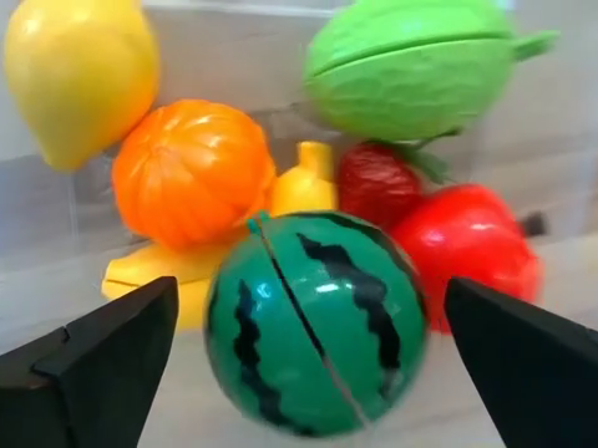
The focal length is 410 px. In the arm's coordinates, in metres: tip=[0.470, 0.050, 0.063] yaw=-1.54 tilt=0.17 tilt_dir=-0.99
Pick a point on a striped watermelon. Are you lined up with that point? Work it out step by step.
Striped watermelon: pixel (312, 316)
Going straight down, the gripper lands at: (321, 297)
Gap right in the picture ≈ -0.006 m
Gap up in the picture ≈ 0.002 m
Picture right, in the arm's axes = (cos(yaw), sin(yaw)) = (cos(-1.54), sin(-1.54)) = (0.031, -1.000)
Picture up, in the arm's axes = (-sin(yaw), cos(yaw)) = (1.000, 0.031)
Move = gap right * picture right + gap up * picture up = -0.006 * (0.031, -1.000) + 0.002 * (1.000, 0.031) = (0.002, 0.006) m
New position = tip + move = (0.470, 0.050) + (0.002, 0.006) = (0.472, 0.056) m
Distance to move = sqrt(0.002^2 + 0.006^2) = 0.006 m
Lined up (within 0.02 m)? 0.006 < 0.02, so yes
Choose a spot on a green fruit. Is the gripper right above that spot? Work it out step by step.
Green fruit: pixel (412, 62)
Going straight down, the gripper lands at: (321, 297)
Gap right in the picture ≈ 0.029 m
Gap up in the picture ≈ 0.062 m
Picture right, in the arm's axes = (cos(yaw), sin(yaw)) = (cos(-1.54), sin(-1.54)) = (0.031, -1.000)
Picture up, in the arm's axes = (-sin(yaw), cos(yaw)) = (1.000, 0.031)
Move = gap right * picture right + gap up * picture up = 0.029 * (0.031, -1.000) + 0.062 * (1.000, 0.031) = (0.063, -0.027) m
New position = tip + move = (0.470, 0.050) + (0.063, -0.027) = (0.533, 0.023) m
Distance to move = sqrt(0.063^2 + (-0.027)^2) = 0.069 m
Lined up (within 0.02 m)? 0.069 >= 0.02, so no
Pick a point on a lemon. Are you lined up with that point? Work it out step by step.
Lemon: pixel (82, 69)
Going straight down, the gripper lands at: (321, 297)
Gap right in the picture ≈ -0.064 m
Gap up in the picture ≈ 0.061 m
Picture right, in the arm's axes = (cos(yaw), sin(yaw)) = (cos(-1.54), sin(-1.54)) = (0.031, -1.000)
Picture up, in the arm's axes = (-sin(yaw), cos(yaw)) = (1.000, 0.031)
Move = gap right * picture right + gap up * picture up = -0.064 * (0.031, -1.000) + 0.061 * (1.000, 0.031) = (0.059, 0.066) m
New position = tip + move = (0.470, 0.050) + (0.059, 0.066) = (0.529, 0.116) m
Distance to move = sqrt(0.059^2 + 0.066^2) = 0.089 m
Lined up (within 0.02 m)? 0.089 >= 0.02, so no
